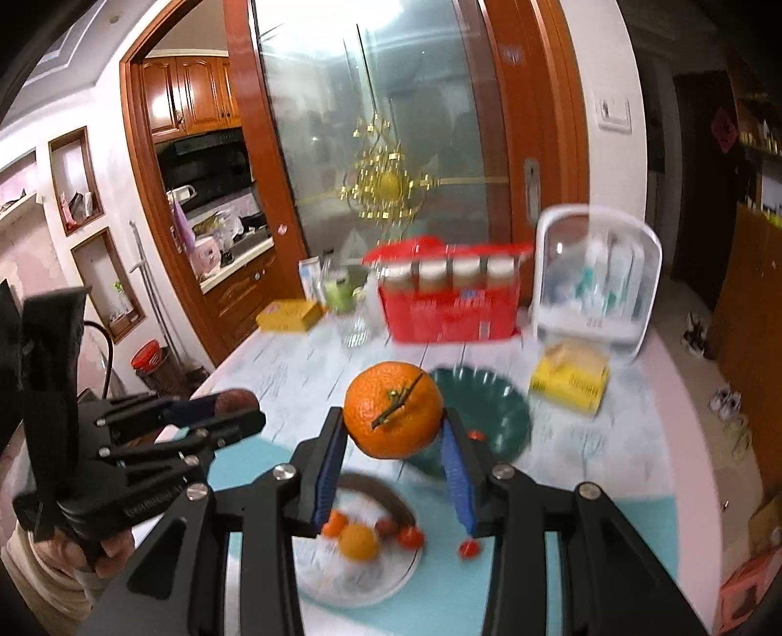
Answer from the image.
Prompt: How does the smooth small orange fruit located at <357, 542> compare with the tangerine located at <405, 431> in distance from the camera? Answer closer or farther. Return JSON.
Response: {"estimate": "farther"}

Prompt: In camera depth, does carrying the tangerine located at <405, 431> to the red tomato located at <411, 537> take it farther from the lens or closer to the lens? Return JSON.
Response: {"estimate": "farther"}

Prompt: Would a 20 millimeters gap between the fingers be too small for the tangerine located at <405, 431>? Return JSON.
Response: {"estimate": true}

Prompt: can you tell me if the tangerine located at <405, 431> is down or up from the red tomato located at <411, 537> in the picture? Return JSON.
Response: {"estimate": "up"}

Prompt: With respect to the picture, does the smooth small orange fruit located at <357, 542> head down or up to reach the tangerine located at <405, 431>? Return JSON.
Response: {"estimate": "up"}

